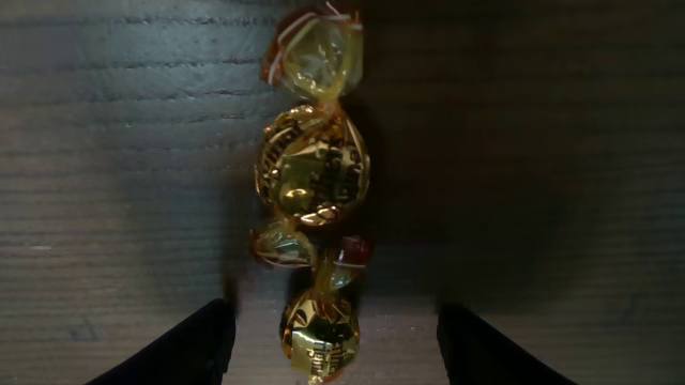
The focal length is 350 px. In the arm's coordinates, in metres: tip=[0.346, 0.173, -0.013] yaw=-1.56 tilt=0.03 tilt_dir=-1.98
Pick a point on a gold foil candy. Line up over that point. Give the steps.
Gold foil candy: pixel (313, 169)
Spot straight below the gripper: (341, 303)
Gap right in the image ≈ -0.006 m
Gap up in the image ≈ 0.047 m
Image right, in the arm's axes = (cos(yaw), sin(yaw)) = (cos(-1.56), sin(-1.56)) = (0.011, -1.000)
Image up, in the arm's axes = (-sin(yaw), cos(yaw)) = (1.000, 0.011)
Move = gap right · image right + gap up · image up = -0.006 · (0.011, -1.000) + 0.047 · (1.000, 0.011) = (0.047, 0.007) m
New position = tip + move = (0.346, 0.173) + (0.047, 0.007) = (0.393, 0.180) m
Length of the move = √(0.047² + 0.007²) = 0.048 m
Lined up to begin with (within 0.02 m)? 0.048 ≥ 0.02, so no
